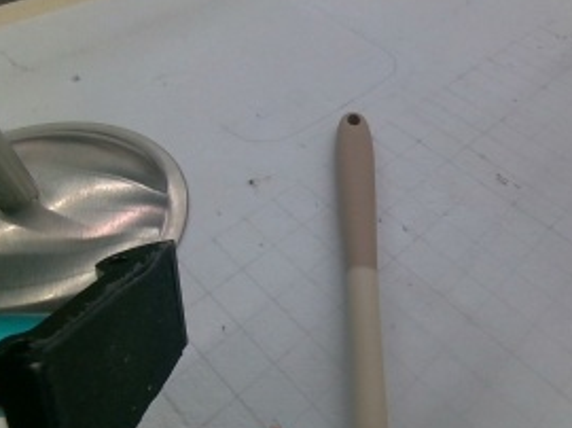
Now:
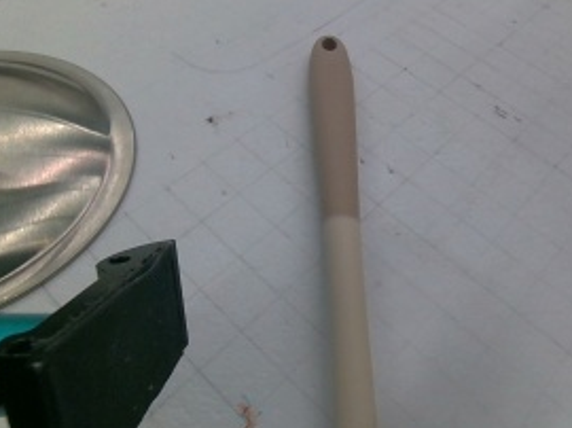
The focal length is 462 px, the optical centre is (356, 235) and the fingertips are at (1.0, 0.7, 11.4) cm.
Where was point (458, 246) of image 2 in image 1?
[463, 296]
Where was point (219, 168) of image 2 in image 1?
[257, 223]
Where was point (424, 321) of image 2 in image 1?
[432, 360]
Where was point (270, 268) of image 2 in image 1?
[299, 310]
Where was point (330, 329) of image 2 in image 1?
[350, 364]
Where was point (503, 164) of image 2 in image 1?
[503, 225]
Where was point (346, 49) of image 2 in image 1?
[367, 123]
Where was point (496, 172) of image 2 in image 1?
[497, 232]
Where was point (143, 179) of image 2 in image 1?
[193, 231]
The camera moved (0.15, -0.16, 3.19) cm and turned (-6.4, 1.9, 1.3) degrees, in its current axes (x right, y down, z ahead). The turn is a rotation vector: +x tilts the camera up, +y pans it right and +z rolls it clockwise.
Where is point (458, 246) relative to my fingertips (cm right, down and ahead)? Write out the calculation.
Match in image 1: (463, 296)
Lens distortion: small
Without the rotation = (463, 296) rotated by (6.4, -1.9, -1.3) degrees = (447, 242)
Shift in x = 447 - 458 = -11 px
Pixels from centre = 447 - 356 = 91 px
Depth = (focal length × move right - pixels from centre × move ahead) / shift = (462 × 0.15 - 91 × 3.19) / (-11) = (69.3 - 290.29) / (-11) = -220.99 / (-11) = 20.1 cm
Right of the camera = (x - centre x) × depth / focal length = (458 - 356) × 20.1 / 462 = 4.4 cm
Down from the camera = (y - centre y) × depth / focal length = (246 - 235) × 20.1 / 462 = 0.5 cm
From the fingertips = (right, down, depth) - fingertips = (4.4, 0.5, 20.1) - (1.0, 0.7, 11.4) = (3.4, -0.2, 8.7) cm
If I closed now, would that point be between the fingertips? no
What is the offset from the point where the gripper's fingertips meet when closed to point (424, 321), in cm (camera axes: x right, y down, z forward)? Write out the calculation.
Match in image 1: (432, 360)
Lens distortion: small
Without the rotation = (432, 360) rotated by (6.4, -1.9, -1.3) degrees = (417, 304)
Shift in y = 304 - 321 = -17 px
Pixels from centre = 304 - 235 = 69 px
Depth = (focal length × move down - pixels from centre × move ahead) / shift = (462 × (-0.16) - 69 × 3.19) / (-17) = (-73.92 - 220.11) / (-17) = -294.03 / (-17) = 17.3 cm
Right of the camera = (x - centre x) × depth / focal length = (424 - 356) × 17.3 / 462 = 2.5 cm
Down from the camera = (y - centre y) × depth / focal length = (321 - 235) × 17.3 / 462 = 3.2 cm
From the fingertips = (right, down, depth) - fingertips = (2.5, 3.2, 17.3) - (1.0, 0.7, 11.4) = (1.5, 2.5, 5.9) cm
If I closed now, would that point be between the fingertips? no
